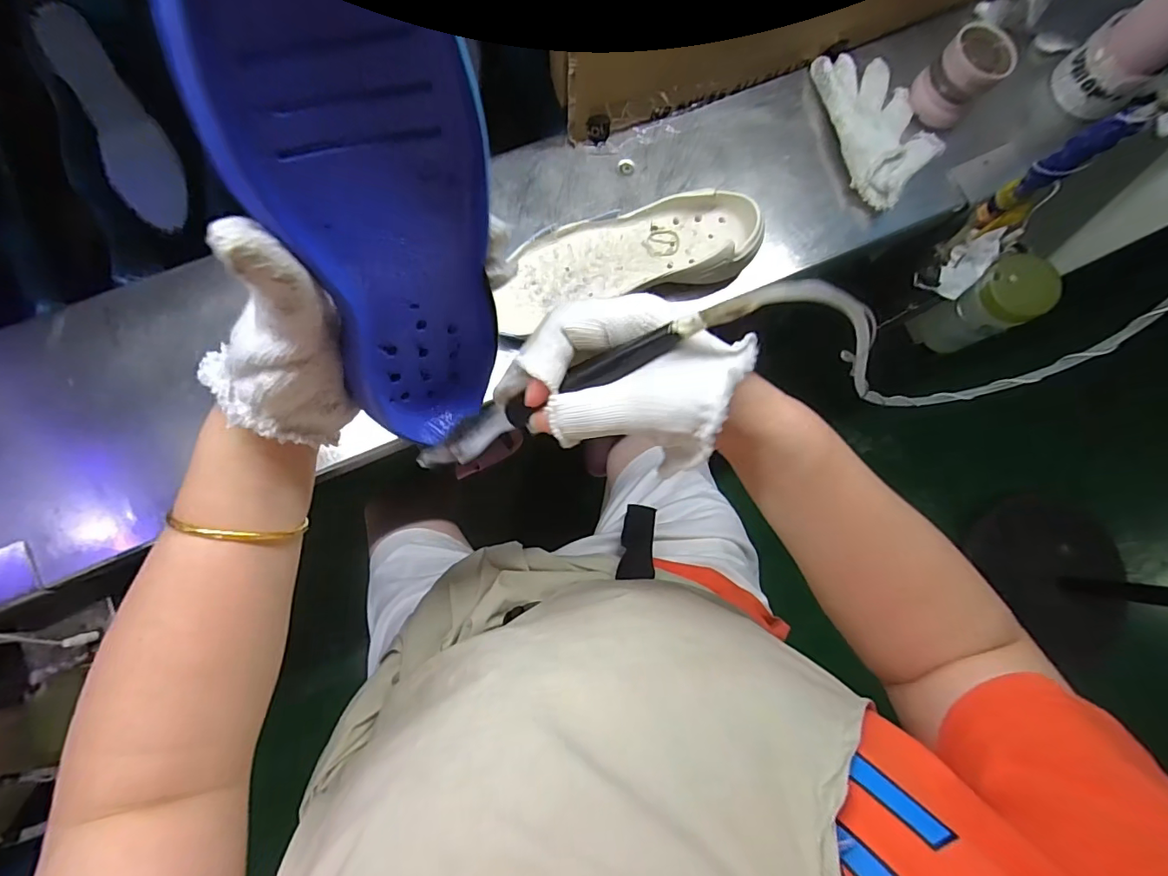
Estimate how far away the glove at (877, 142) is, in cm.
54.1
